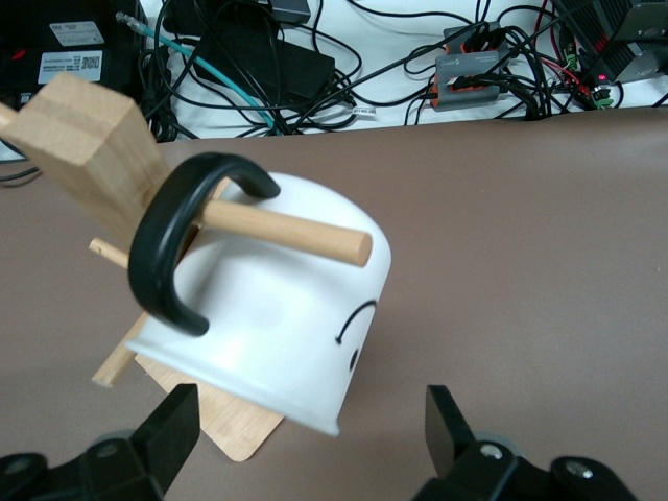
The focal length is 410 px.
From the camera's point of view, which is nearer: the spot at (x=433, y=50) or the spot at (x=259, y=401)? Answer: Pretty sure it's the spot at (x=259, y=401).
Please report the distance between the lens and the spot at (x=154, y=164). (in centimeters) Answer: Depth: 13.1 centimetres.
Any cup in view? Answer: Yes
